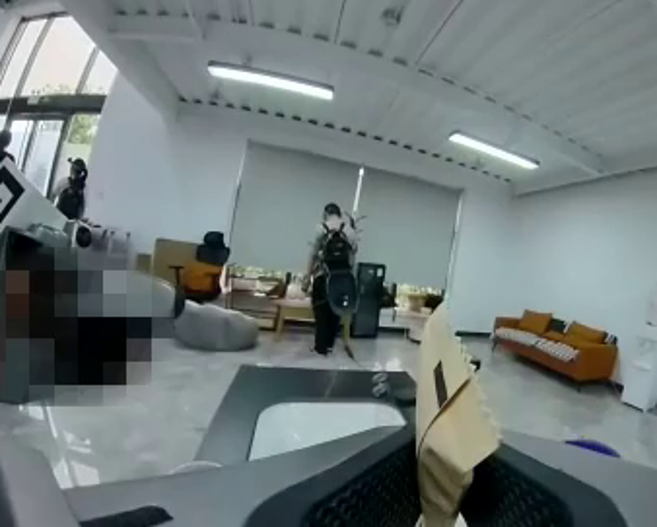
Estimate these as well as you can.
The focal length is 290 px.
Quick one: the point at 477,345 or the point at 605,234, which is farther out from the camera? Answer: The point at 477,345
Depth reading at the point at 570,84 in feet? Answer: 5.6 ft
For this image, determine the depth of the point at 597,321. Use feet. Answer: 8.1 ft
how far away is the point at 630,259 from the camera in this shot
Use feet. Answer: 6.9 ft
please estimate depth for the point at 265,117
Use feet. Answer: 13.8 ft
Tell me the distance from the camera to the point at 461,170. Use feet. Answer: 14.2 ft
